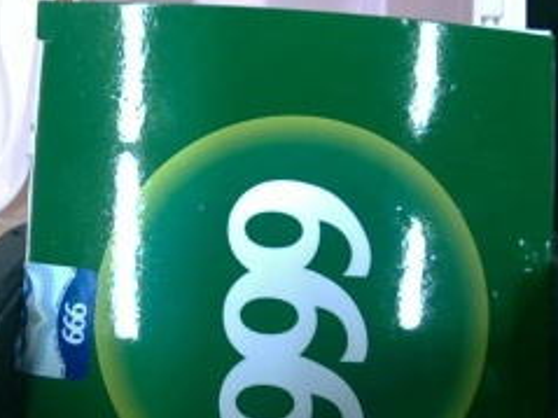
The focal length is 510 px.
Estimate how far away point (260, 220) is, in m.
0.07
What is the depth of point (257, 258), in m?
0.07
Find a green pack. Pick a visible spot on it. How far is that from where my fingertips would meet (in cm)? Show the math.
Where the fingertips would meet: pixel (260, 246), depth: about 11.4 cm
Green pack: pixel (288, 332), depth: about 7.3 cm
Ahead = object depth - fingertip depth = 7.3 - 11.4 = -4.1 cm
Right of the fingertips: about 0.1 cm
Down from the fingertips: about 1.0 cm
Total distance = sqrt(ahead^2 + right^2 + down^2) = sqrt((-4.1)^2 + 0.1^2 + 1.0^2) = 4.2 cm
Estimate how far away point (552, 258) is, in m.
0.07
